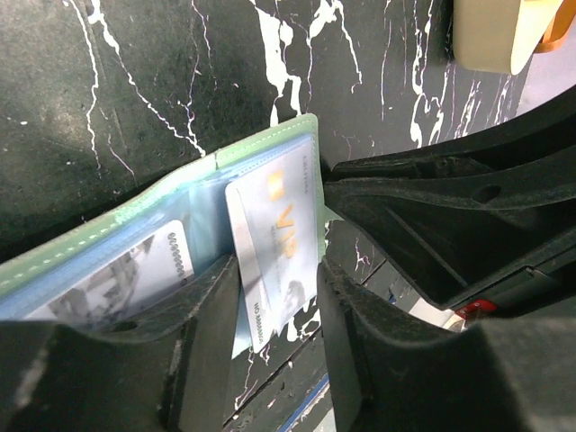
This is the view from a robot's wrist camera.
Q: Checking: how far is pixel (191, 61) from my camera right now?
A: 108 mm.
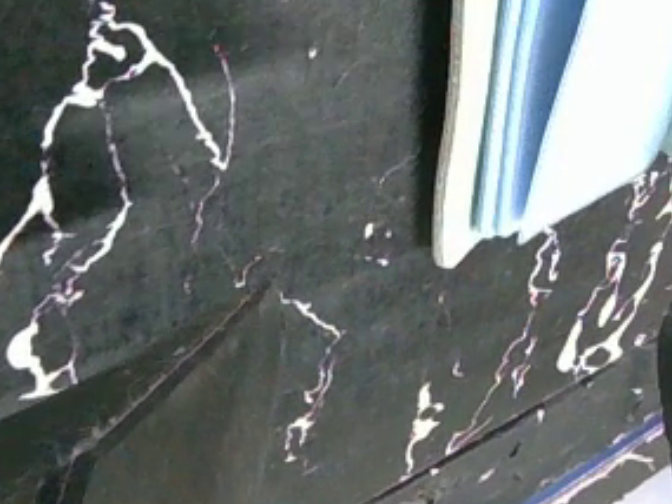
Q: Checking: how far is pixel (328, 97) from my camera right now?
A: 178 mm.
